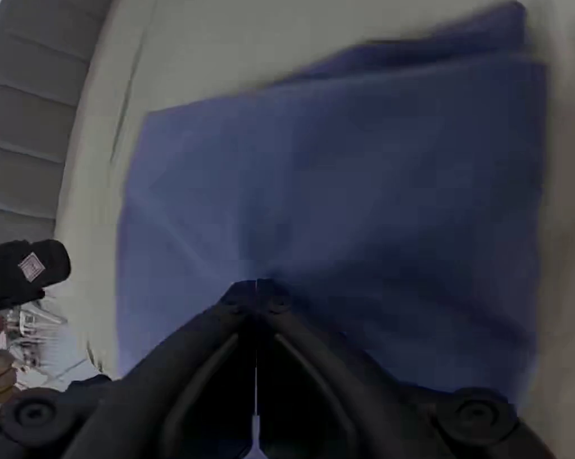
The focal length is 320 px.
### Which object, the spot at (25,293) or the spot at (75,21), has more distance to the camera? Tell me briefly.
The spot at (75,21) is further away.

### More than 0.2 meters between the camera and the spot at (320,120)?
No

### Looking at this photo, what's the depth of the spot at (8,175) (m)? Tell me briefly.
Somewhere near 0.647 meters.

